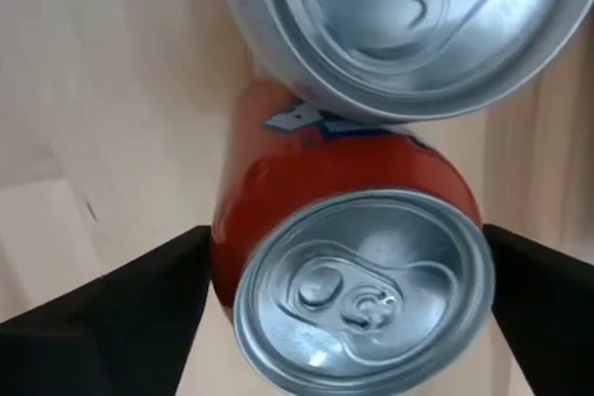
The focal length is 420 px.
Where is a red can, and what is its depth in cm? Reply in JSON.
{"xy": [351, 270], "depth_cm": 8.4}
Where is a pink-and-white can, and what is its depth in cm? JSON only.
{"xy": [415, 0], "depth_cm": 7.6}
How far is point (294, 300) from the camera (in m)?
0.086
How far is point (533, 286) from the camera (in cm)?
8.3
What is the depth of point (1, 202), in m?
0.185
